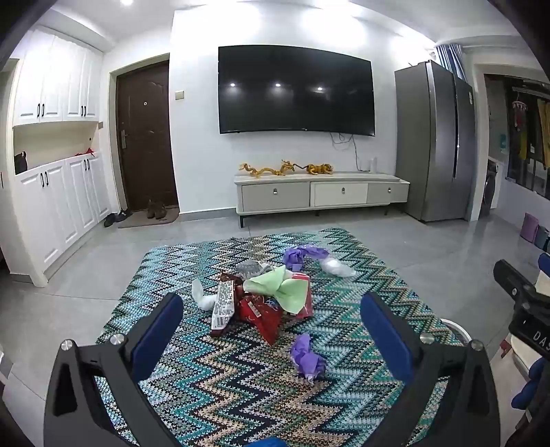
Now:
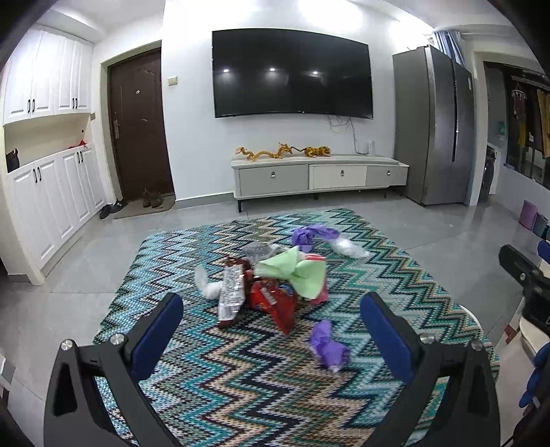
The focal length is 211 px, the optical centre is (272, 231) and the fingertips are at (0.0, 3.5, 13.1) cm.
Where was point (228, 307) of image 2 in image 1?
[219, 318]
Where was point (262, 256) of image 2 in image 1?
[253, 273]
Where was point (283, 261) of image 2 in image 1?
[270, 279]
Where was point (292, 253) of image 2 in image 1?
[279, 272]
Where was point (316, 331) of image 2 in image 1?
[297, 343]
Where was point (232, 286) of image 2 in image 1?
[224, 299]
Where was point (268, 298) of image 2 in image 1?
[254, 312]
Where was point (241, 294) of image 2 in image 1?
[232, 307]
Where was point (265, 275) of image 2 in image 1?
[254, 291]
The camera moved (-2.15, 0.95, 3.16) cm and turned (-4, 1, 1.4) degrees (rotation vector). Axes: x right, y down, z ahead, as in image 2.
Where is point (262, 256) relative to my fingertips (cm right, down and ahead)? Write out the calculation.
Same point in image 1: (253, 273)
Lens distortion: small
With the camera's turn undone = (253, 273) rotated by (4, -1, -1.4) degrees = (250, 258)
Parallax in x = 250 - 262 = -12 px
Pixels from centre = 250 - 272 = -22 px
Depth = (focal length * move right - pixels from centre * move ahead) / parallax = (211 * (-2.15) - (-22) * 3.16) / (-12) = (-453.65 - (-69.52)) / (-12) = -384.13 / (-12) = 32.0 cm
Right of the camera = (x - centre x) * depth / focal length = (262 - 272) * 32.0 / 211 = -1.5 cm
Down from the camera = (y - centre y) * depth / focal length = (256 - 231) * 32.0 / 211 = 3.8 cm
Offset = (right, down, depth) - fingertips = (-1.5, 3.8, 32.0) - (0.0, 3.5, 13.1) = (-1.5, 0.3, 18.9) cm
Would closing now pinch that exact spot? no
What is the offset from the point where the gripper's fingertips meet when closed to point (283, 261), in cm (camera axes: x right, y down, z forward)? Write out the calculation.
Same point in image 1: (270, 279)
Lens distortion: small
With the camera's turn undone = (270, 279) rotated by (4, -1, -1.4) degrees = (267, 264)
Parallax in x = 267 - 283 = -16 px
Pixels from centre = 267 - 272 = -5 px
Depth = (focal length * move right - pixels from centre * move ahead) / parallax = (211 * (-2.15) - (-5) * 3.16) / (-16) = (-453.65 - (-15.8)) / (-16) = -437.85 / (-16) = 27.4 cm
Right of the camera = (x - centre x) * depth / focal length = (283 - 272) * 27.4 / 211 = 1.4 cm
Down from the camera = (y - centre y) * depth / focal length = (261 - 231) * 27.4 / 211 = 3.9 cm
Offset = (right, down, depth) - fingertips = (1.4, 3.9, 27.4) - (0.0, 3.5, 13.1) = (1.4, 0.4, 14.3) cm
Would closing now pinch that exact spot? no
